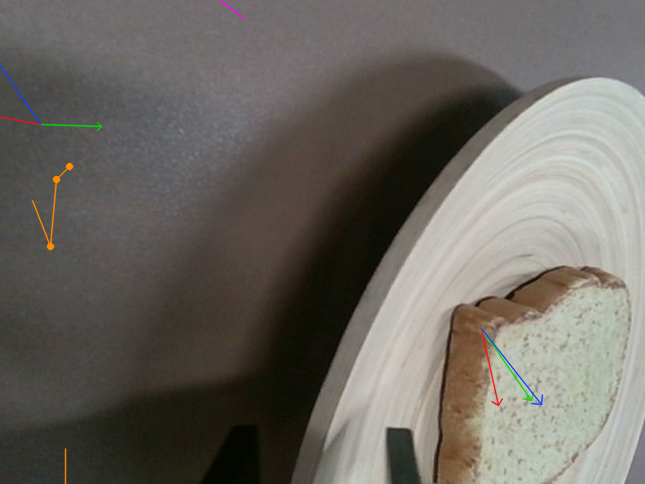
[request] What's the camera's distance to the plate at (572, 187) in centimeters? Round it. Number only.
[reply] 25
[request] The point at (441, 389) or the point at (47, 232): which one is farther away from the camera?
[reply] point at (441, 389)
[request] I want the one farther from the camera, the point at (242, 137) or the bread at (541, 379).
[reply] bread at (541, 379)
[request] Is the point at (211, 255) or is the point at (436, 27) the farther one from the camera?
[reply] point at (436, 27)
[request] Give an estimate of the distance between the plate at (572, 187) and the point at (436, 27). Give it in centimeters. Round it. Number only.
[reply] 10
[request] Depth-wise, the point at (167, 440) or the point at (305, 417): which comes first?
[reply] point at (167, 440)
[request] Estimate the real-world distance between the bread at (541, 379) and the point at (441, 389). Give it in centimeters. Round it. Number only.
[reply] 6
